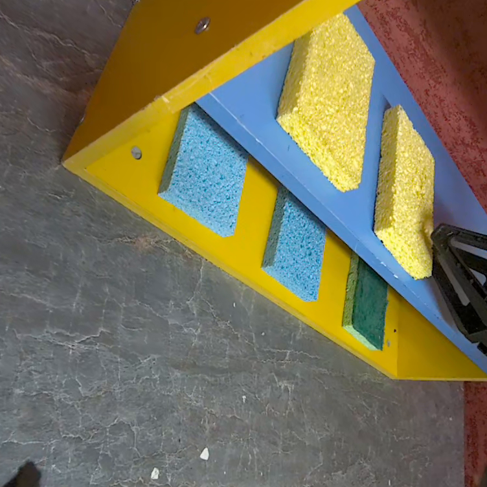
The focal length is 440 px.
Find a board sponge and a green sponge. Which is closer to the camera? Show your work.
Board sponge: at (405, 170), depth: about 36.0 cm
Green sponge: at (366, 286), depth: about 54.3 cm
Comparison: 36.0 < 54.3
Closer: board sponge
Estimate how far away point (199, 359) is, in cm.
37.0
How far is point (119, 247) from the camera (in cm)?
33.1
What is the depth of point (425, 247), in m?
0.367
